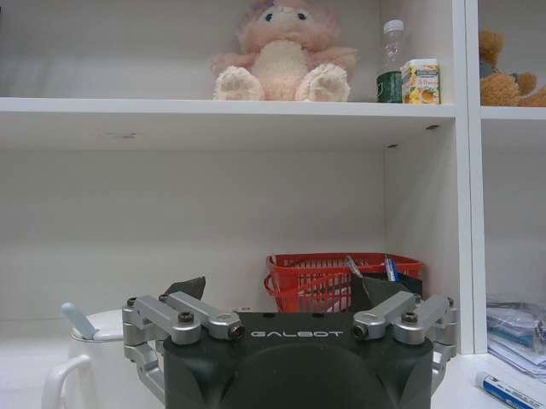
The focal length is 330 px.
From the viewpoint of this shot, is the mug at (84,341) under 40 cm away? Yep
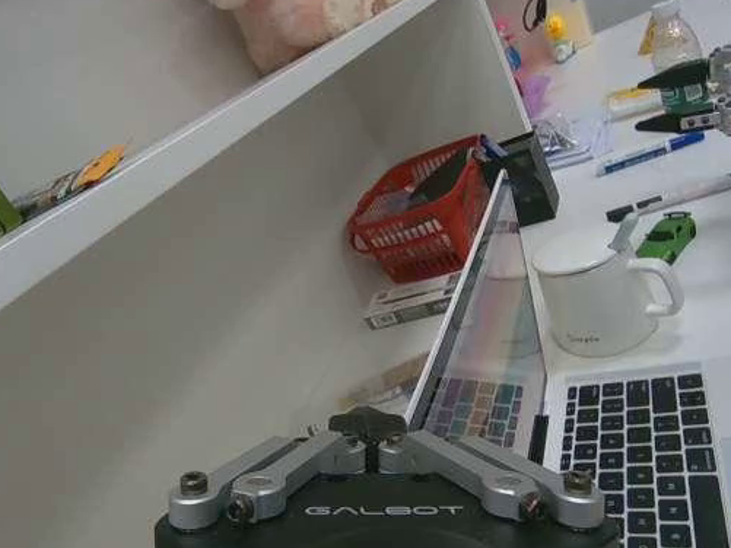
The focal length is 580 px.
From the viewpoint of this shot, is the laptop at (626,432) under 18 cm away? Nope
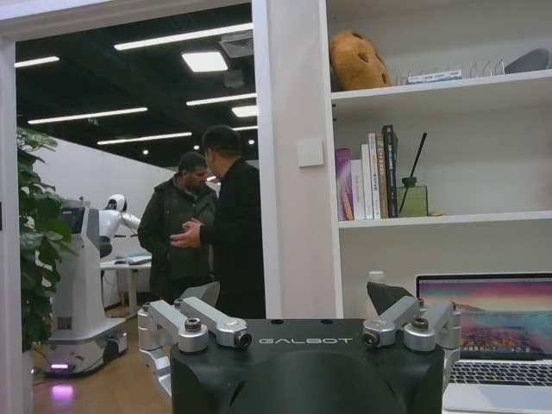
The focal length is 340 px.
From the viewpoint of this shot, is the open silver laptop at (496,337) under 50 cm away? Nope
